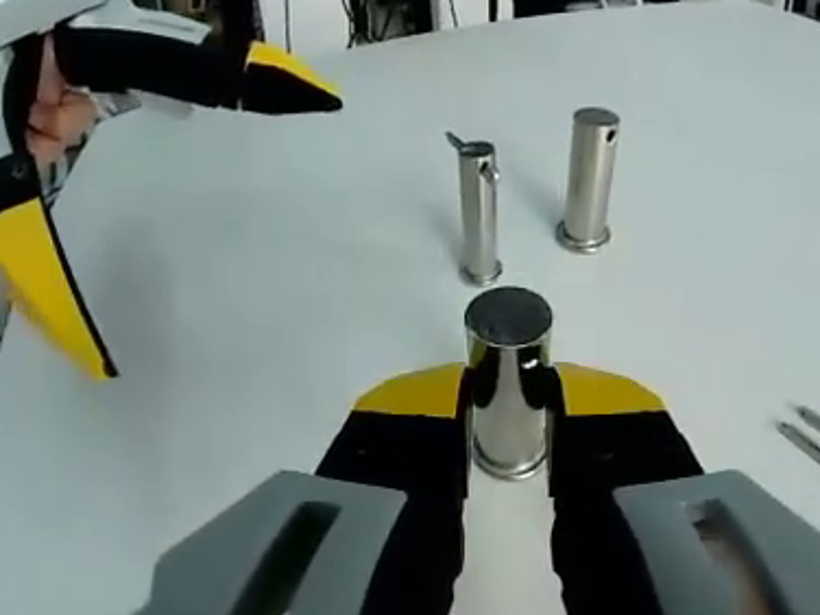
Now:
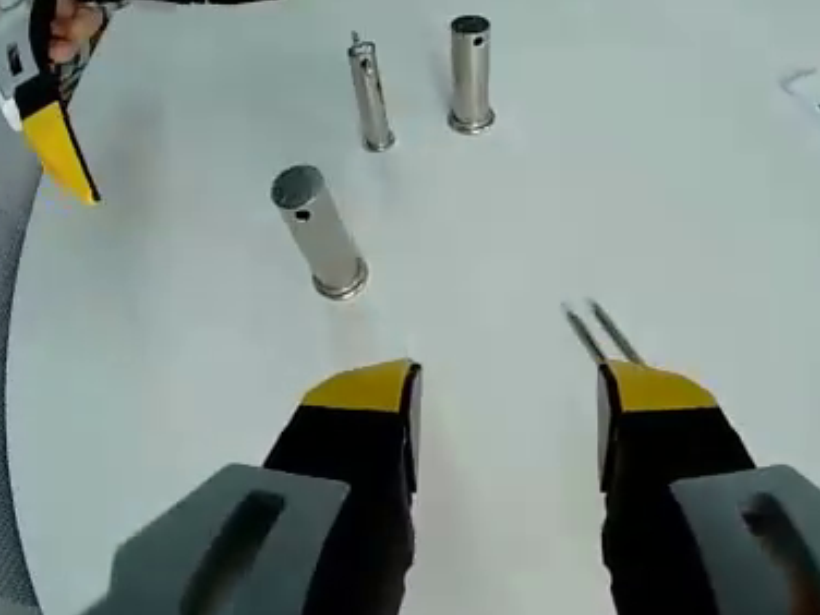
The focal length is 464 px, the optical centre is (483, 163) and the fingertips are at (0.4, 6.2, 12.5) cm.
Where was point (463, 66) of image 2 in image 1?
[585, 169]
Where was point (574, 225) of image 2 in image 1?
[739, 332]
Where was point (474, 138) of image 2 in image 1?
[594, 257]
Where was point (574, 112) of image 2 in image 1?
[683, 214]
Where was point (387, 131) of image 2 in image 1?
[494, 257]
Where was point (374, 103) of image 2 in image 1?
[486, 218]
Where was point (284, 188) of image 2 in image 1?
[483, 317]
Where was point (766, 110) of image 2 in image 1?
out of view
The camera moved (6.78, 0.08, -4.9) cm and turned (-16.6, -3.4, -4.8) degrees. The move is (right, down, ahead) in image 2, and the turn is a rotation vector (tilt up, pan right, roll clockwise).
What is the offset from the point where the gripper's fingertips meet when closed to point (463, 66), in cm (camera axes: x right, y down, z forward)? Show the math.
In image 1: (585, 169)
Lens distortion: small
Corrected for the turn = (585, 169) rotated by (16.6, 3.4, 4.8) degrees = (624, 41)
Disparity in x = 624 − 463 = 161 px
Pixels from centre = 624 − 483 = 141 px
Depth = (focal length × move right − pixels from centre × move ahead) ÷ disparity = (464 × 6.78 − 141 × (-4.9)) ÷ 161 = (3145.92 − (-690.9)) ÷ 161 = 3836.82 ÷ 161 = 23.8 cm
Right of the camera = (x − centre x) × depth ÷ focal length = (463 − 483) × 23.8 ÷ 464 = -1.0 cm
Down from the camera = (y − centre y) × depth ÷ focal length = (66 − 163) × 23.8 ÷ 464 = -5.0 cm
From the fingertips = (right, down, depth) − fingertips = (-1.0, -5.0, 23.8) − (0.4, 6.2, 12.5) = (-1.4, -11.2, 11.3) cm
Would closing now pinch that exact spot? no
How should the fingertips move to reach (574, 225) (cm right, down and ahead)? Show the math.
In image 1: (739, 332)
Lens distortion: too large to triangulate
Depth ≈ 21.8 cm
Right of the camera ≈ 4.4 cm
Down from the camera ≈ 3.0 cm
From the fingertips = (right, down, depth) − fingertips = (4.4, 3.0, 21.8) − (0.4, 6.2, 12.5) = (4.0, -3.2, 9.3) cm
Would closing now pinch that exact spot? no
